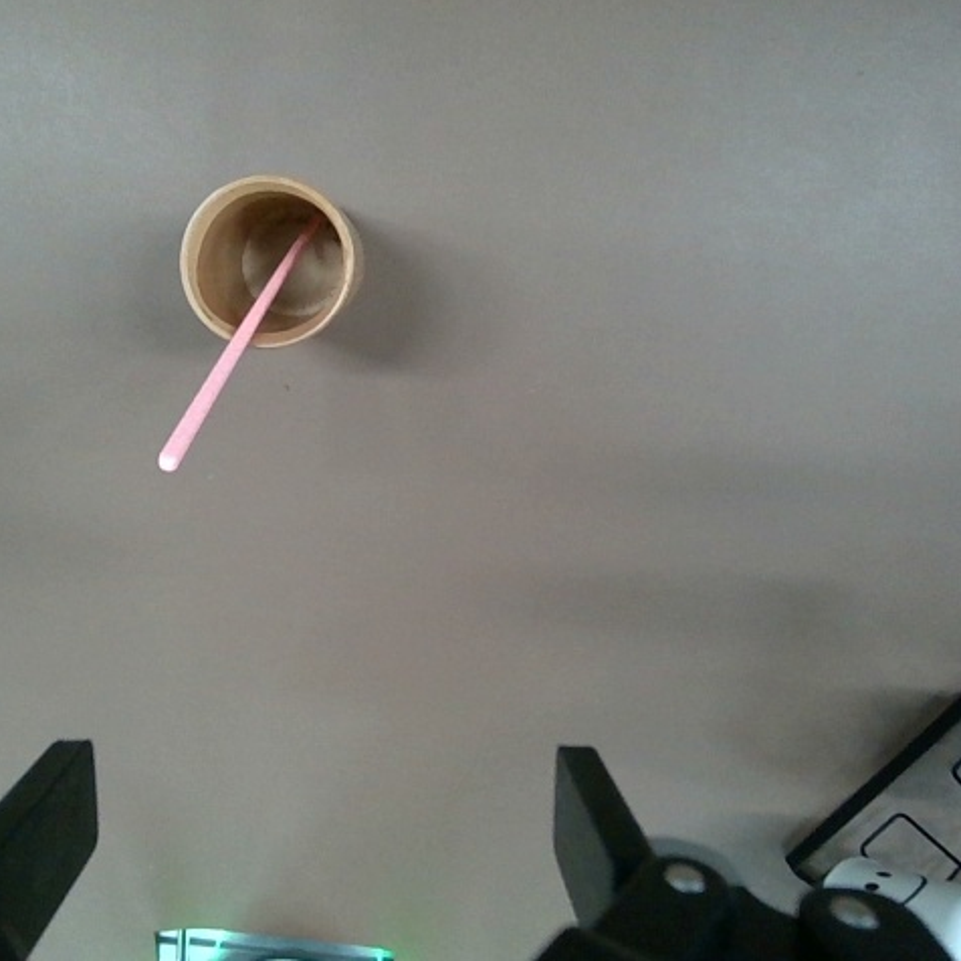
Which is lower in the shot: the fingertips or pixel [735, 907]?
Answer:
pixel [735, 907]
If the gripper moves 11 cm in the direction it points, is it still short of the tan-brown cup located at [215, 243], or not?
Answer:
yes
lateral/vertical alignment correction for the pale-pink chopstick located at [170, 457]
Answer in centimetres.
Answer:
left: 7.3 / up: 5.1
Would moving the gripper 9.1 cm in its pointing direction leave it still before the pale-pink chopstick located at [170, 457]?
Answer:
yes
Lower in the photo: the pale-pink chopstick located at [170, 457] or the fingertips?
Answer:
the fingertips
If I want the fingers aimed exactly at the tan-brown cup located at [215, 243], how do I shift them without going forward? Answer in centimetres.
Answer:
left: 7.4 / up: 15.3
